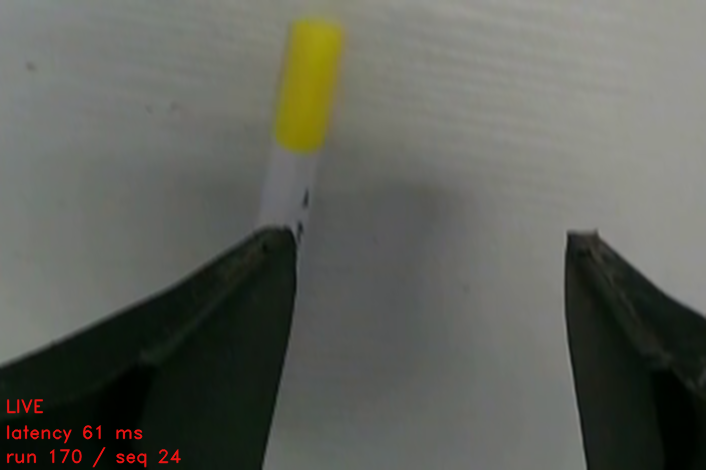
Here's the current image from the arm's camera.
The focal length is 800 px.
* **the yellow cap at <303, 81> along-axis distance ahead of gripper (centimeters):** 5.6
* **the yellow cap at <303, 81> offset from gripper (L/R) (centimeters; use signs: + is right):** -3.2
